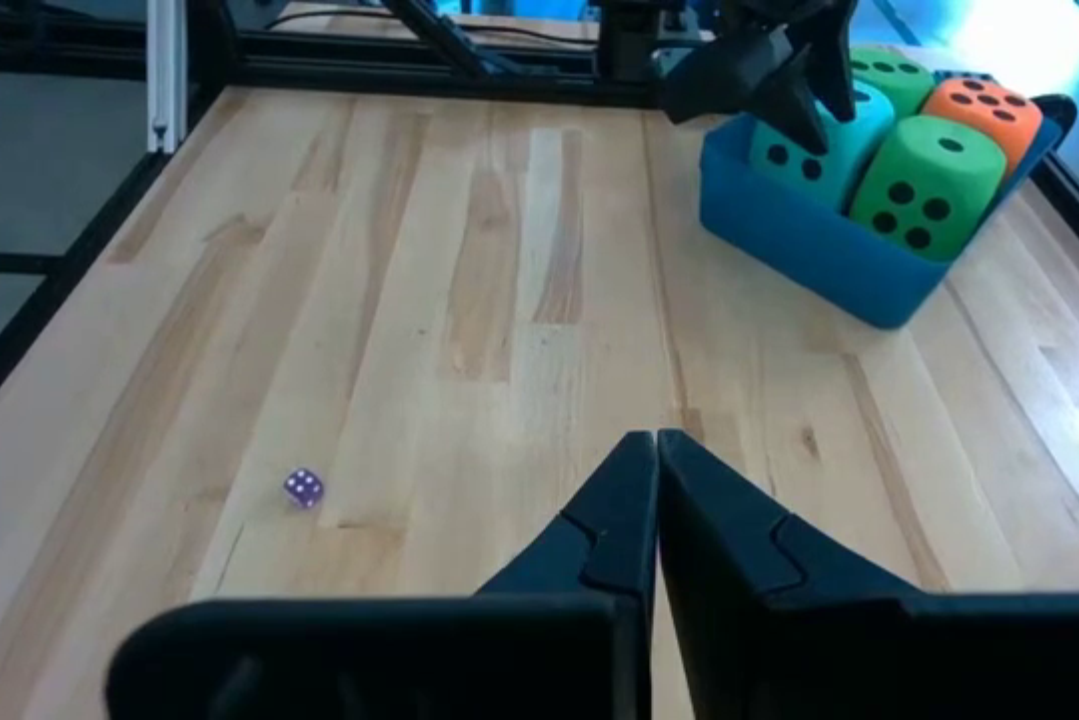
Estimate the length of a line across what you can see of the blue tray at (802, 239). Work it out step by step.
Actual size ~ 17.6 cm
Edges: (701, 152), (915, 309)
Size in the image = sqrt((915 - 701)**2 + (309 - 152)**2) = 265 px
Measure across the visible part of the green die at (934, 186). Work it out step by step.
Actual size ~ 7.9 cm
Edges: (875, 154), (983, 212)
Size in the image = sqrt((983 - 875)**2 + (212 - 154)**2) = 123 px
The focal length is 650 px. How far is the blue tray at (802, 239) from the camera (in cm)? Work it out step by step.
Distance from the camera = focal length * actual size / size in the image = 650 * 17.6 / 265 = 43.2 cm
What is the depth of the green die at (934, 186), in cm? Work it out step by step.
Distance from the camera = focal length * actual size / size in the image = 650 * 7.9 / 123 = 41.7 cm
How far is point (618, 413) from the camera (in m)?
0.371
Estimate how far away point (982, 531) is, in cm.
33.9
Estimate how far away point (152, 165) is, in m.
0.490
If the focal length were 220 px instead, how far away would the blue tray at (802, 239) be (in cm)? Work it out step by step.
Distance from the camera = focal length * actual size / size in the image = 220 * 17.6 / 265 = 14.6 cm
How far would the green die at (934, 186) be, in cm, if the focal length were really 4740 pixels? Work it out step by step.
Distance from the camera = focal length * actual size / size in the image = 4740 * 7.9 / 123 = 304.4 cm
